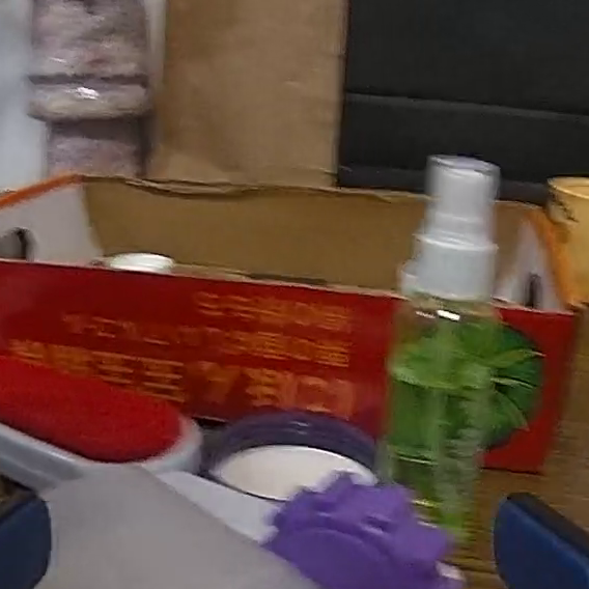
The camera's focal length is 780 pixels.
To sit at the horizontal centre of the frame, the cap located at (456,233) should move left.
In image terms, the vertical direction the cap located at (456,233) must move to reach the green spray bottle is down.
